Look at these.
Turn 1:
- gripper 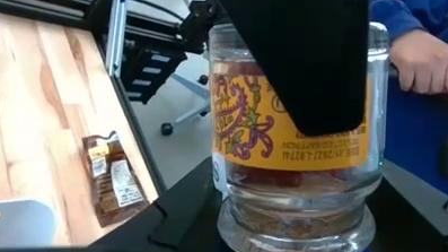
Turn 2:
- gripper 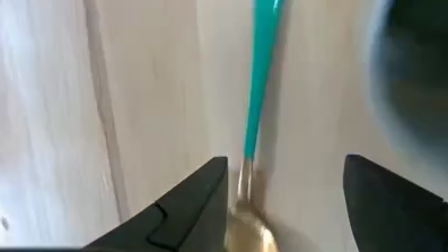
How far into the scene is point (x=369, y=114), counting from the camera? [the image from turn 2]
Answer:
Roughly 5.7 inches from the viewpoint.
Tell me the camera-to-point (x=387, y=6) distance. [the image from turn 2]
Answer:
5.1 inches or so.
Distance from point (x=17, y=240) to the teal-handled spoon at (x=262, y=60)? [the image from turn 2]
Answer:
Straight line: 6.1 inches.
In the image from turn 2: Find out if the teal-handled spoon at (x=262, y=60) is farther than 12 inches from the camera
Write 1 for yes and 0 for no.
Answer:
0
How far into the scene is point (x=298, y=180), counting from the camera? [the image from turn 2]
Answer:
It's about 6.2 inches away.
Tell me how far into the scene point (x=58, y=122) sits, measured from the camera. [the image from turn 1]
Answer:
About 20.7 inches from the camera.
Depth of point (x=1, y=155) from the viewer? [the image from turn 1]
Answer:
Approximately 17.7 inches.
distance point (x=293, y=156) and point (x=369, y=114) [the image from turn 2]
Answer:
My estimate is 1.4 inches.
